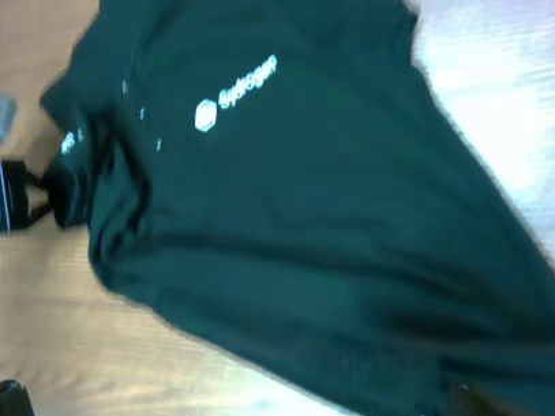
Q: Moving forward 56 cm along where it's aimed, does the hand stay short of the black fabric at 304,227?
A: no
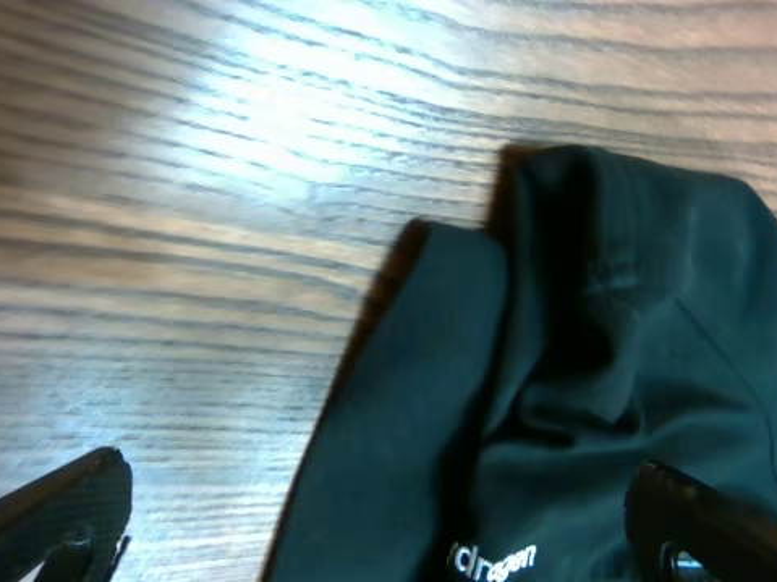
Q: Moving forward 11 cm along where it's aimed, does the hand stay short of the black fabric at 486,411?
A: no
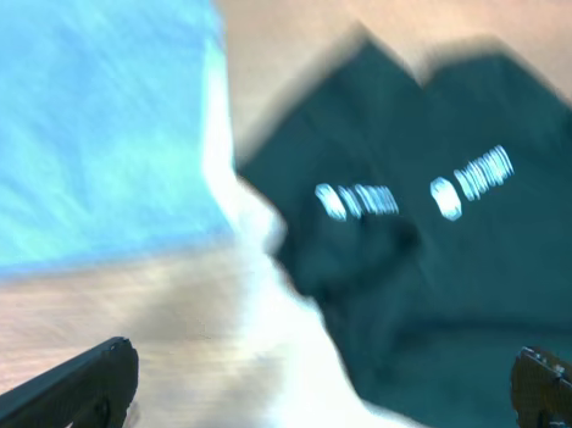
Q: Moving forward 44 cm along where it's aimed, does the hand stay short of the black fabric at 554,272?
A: no
